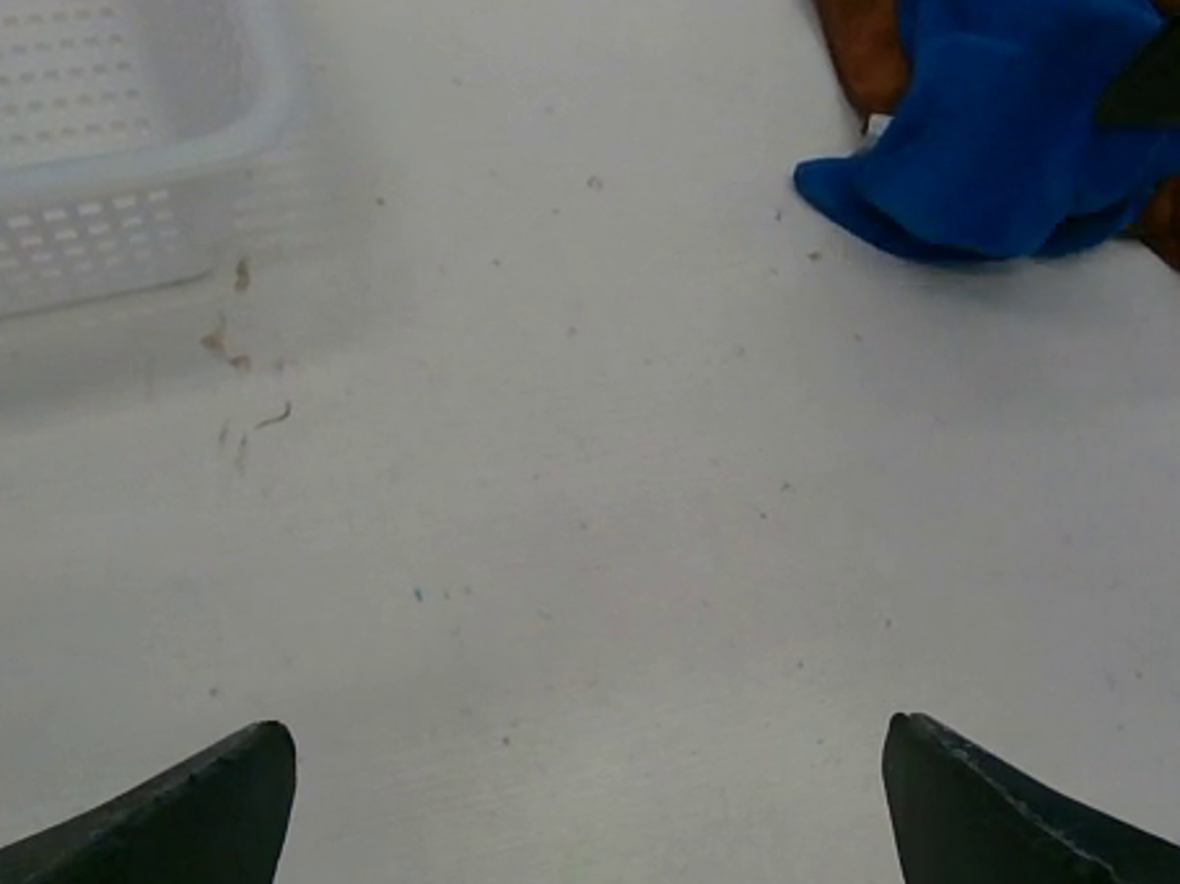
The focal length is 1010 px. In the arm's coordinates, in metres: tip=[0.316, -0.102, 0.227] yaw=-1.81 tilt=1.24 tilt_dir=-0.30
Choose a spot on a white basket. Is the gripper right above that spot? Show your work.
White basket: at (40, 112)
Spot straight below the gripper: (493, 875)
Gap right in the image ≈ -0.204 m
Gap up in the image ≈ 0.295 m
Image right, in the arm's axes = (cos(yaw), sin(yaw)) = (cos(-1.81), sin(-1.81)) = (-0.237, -0.972)
Image up, in the arm's axes = (-sin(yaw), cos(yaw)) = (0.972, -0.237)
Move = gap right · image right + gap up · image up = -0.204 · (-0.237, -0.972) + 0.295 · (0.972, -0.237) = (0.335, 0.128) m
Goal = tip + move = (0.316, -0.102) + (0.335, 0.128) = (0.651, 0.026) m
Distance to move = √(0.335² + 0.128²) = 0.359 m
Lined up (within 0.02 m)? 0.359 ≥ 0.02, so no
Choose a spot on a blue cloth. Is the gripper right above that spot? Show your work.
Blue cloth: at (989, 167)
Spot straight below the gripper: (493, 875)
Gap right in the image ≈ 0.186 m
Gap up in the image ≈ 0.283 m
Image right, in the arm's axes = (cos(yaw), sin(yaw)) = (cos(-1.81), sin(-1.81)) = (-0.237, -0.972)
Image up, in the arm's axes = (-sin(yaw), cos(yaw)) = (0.972, -0.237)
Move = gap right · image right + gap up · image up = 0.186 · (-0.237, -0.972) + 0.283 · (0.972, -0.237) = (0.231, -0.248) m
Goal = tip + move = (0.316, -0.102) + (0.231, -0.248) = (0.547, -0.350) m
Distance to move = √(0.231² + (-0.248)²) = 0.339 m
Lined up (within 0.02 m)? 0.339 ≥ 0.02, so no
